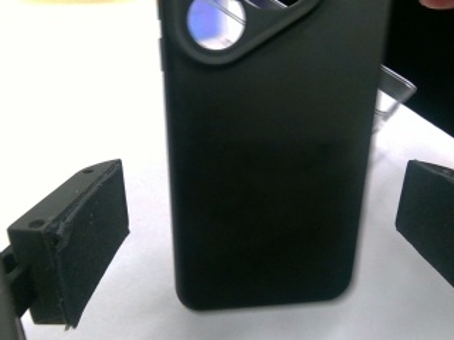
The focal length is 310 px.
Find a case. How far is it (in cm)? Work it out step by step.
Location: (263, 163)
Edges: (169, 155), (368, 155)
Apparent size = 368 - 169 = 199 px
Actual size ~ 7.6 cm
Depth = focal length * actual size / apparent size = 310 * 7.6 / 199 = 11.8 cm
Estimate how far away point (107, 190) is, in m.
0.086
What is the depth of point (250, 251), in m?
0.123
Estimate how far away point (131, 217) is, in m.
0.198
